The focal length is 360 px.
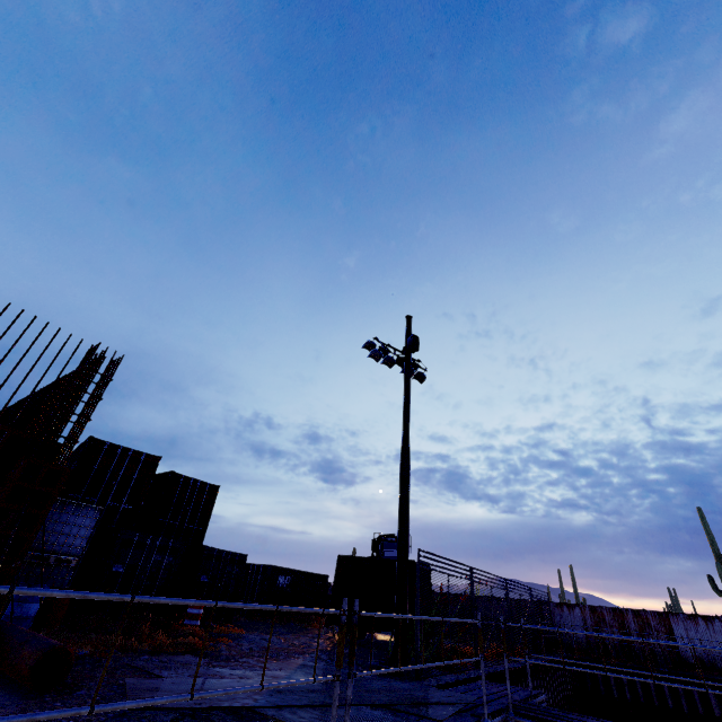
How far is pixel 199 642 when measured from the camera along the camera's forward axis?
29.4ft

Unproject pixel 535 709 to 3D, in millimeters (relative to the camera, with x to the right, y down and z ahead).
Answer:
(3172, 6334, 6570)

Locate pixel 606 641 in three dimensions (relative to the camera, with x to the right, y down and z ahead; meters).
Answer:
(12.16, 13.89, 17.89)

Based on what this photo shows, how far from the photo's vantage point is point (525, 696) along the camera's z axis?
25.1ft

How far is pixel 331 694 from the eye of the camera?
19.3ft

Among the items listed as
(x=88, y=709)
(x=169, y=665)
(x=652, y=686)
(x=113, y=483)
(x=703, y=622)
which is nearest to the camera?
(x=88, y=709)

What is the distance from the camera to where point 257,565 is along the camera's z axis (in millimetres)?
21031

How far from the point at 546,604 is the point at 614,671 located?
3500mm

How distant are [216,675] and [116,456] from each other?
29.3 ft

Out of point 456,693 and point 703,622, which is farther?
point 703,622

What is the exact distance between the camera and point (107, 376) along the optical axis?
28.2 ft

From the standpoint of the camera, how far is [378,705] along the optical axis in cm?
563

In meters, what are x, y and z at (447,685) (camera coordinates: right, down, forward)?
(1.90, 7.14, 7.95)

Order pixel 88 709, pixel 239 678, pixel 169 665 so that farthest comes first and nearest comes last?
1. pixel 169 665
2. pixel 239 678
3. pixel 88 709

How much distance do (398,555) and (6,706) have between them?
8136 mm

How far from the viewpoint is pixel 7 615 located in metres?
7.46

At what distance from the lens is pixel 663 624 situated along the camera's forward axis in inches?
726

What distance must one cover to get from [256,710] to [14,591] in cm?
462

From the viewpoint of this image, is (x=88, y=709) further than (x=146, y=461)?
No

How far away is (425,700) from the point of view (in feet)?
20.3

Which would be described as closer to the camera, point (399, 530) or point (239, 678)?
point (239, 678)

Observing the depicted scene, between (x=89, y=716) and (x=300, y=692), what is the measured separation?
3.03m

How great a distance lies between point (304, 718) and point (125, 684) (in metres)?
2.71
